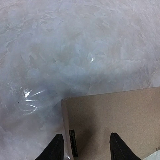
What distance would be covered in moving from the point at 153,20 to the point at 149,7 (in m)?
0.06

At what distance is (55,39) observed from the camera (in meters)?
0.17

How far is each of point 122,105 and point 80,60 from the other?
9.2 cm

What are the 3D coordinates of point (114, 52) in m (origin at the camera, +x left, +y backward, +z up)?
(-0.060, -0.195, 0.047)

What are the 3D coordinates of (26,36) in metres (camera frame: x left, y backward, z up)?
(0.084, -0.161, 0.066)

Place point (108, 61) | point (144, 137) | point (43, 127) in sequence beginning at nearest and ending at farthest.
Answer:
point (144, 137)
point (43, 127)
point (108, 61)

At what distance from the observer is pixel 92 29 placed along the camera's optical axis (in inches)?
7.56

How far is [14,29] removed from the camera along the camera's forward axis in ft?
0.52

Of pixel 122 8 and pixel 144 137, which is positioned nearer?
pixel 144 137

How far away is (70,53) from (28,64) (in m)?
0.06

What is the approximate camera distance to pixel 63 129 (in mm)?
153

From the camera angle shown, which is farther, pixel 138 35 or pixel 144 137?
pixel 138 35

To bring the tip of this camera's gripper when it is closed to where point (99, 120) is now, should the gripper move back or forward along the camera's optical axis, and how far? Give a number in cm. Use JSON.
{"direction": "forward", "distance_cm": 1.8}

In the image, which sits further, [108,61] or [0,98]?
[108,61]

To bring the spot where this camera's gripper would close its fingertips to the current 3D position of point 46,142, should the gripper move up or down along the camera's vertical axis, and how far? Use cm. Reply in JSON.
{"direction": "down", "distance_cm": 3.6}

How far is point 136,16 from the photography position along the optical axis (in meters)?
0.23

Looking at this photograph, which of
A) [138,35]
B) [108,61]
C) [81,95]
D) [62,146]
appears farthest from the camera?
[138,35]

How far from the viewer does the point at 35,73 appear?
0.16m

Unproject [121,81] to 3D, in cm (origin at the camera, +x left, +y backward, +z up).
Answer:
(-6.9, -18.9, -0.3)

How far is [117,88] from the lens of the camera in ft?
0.61

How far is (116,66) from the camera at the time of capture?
0.19 m

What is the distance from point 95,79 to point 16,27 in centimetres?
15.3

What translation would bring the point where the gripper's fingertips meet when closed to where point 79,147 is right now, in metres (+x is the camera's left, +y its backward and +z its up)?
(0.006, -0.008, -0.015)

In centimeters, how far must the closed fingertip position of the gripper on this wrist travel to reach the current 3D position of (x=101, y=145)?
2.7

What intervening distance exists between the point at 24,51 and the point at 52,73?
2.14 inches

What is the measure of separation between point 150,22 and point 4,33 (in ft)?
1.08

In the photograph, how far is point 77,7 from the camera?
19.3 centimetres
